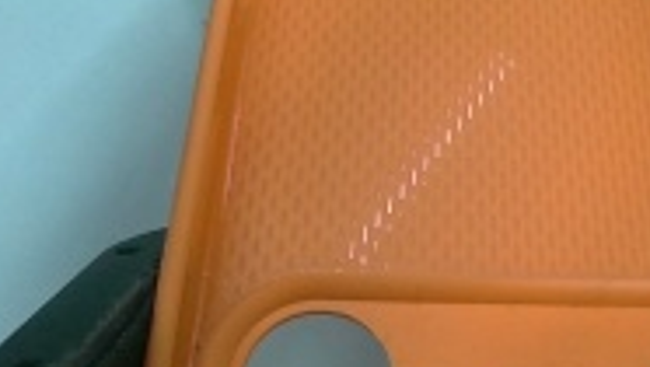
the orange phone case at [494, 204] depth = 8.3 centimeters
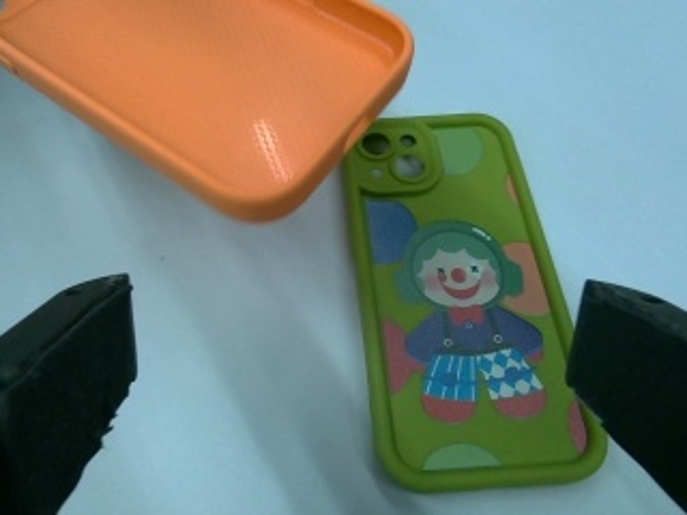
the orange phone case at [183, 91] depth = 13.0 centimeters
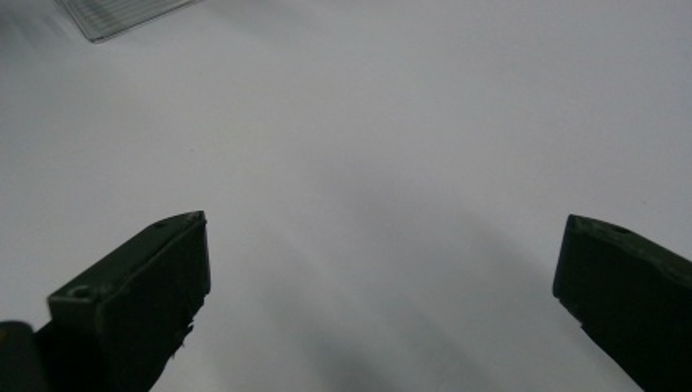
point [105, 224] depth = 17.0 centimeters
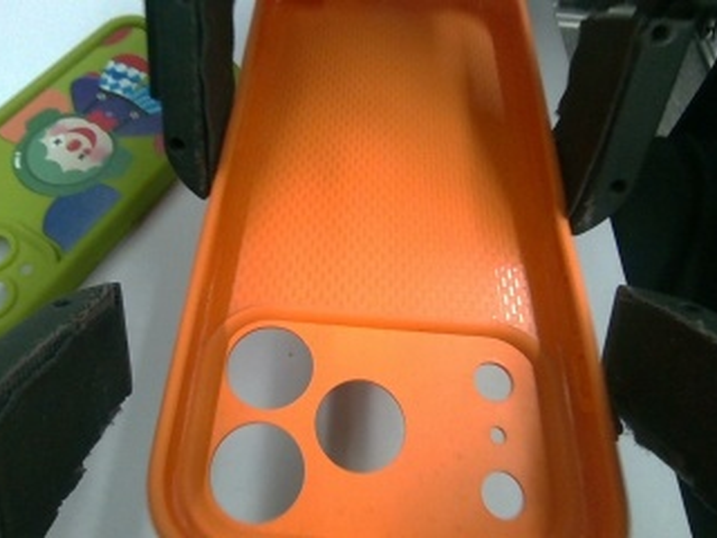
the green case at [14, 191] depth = 17.0 centimeters
